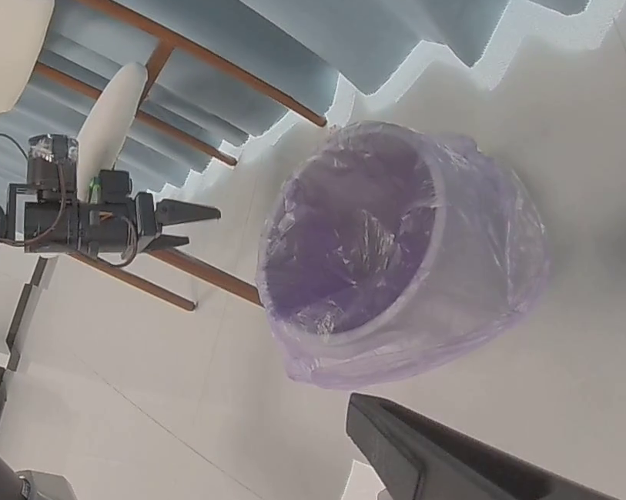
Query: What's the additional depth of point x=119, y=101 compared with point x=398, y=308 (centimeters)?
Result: approx. 20.5cm
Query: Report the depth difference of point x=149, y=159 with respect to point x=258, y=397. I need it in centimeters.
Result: approx. 37.9cm
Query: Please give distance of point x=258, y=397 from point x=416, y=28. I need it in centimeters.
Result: approx. 71.5cm
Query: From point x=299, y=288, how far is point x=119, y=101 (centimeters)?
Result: approx. 38.9cm
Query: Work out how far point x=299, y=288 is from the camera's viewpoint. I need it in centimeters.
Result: approx. 45.5cm
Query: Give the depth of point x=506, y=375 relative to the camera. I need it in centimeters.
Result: approx. 47.4cm
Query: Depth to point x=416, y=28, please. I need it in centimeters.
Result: approx. 65.5cm
